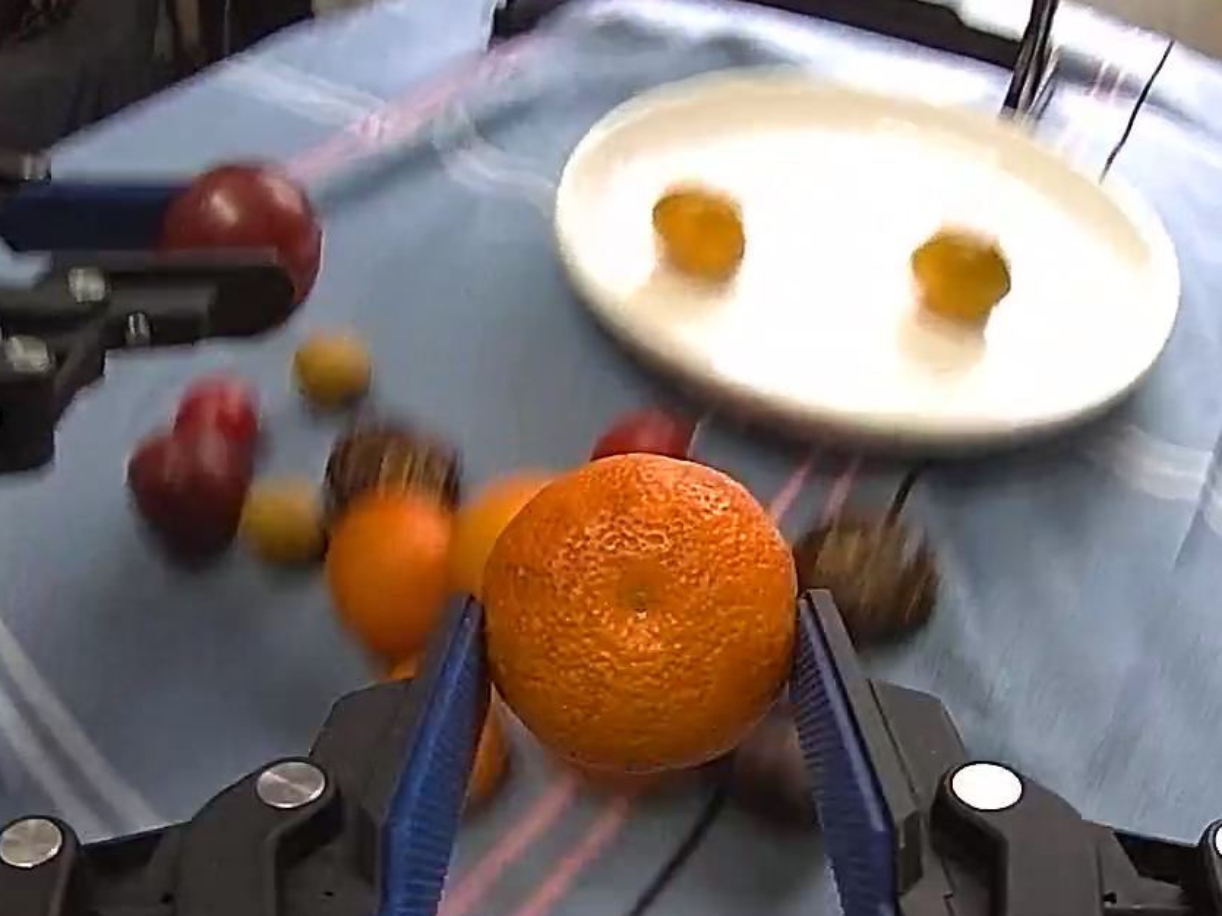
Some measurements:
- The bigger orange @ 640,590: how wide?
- Side to side, the width of the bigger orange @ 640,590 is about 0.041m.
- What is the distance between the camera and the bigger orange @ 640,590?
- Looking through the camera, the bigger orange @ 640,590 is about 0.112m away.
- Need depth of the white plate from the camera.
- The white plate sits 0.330m from the camera.
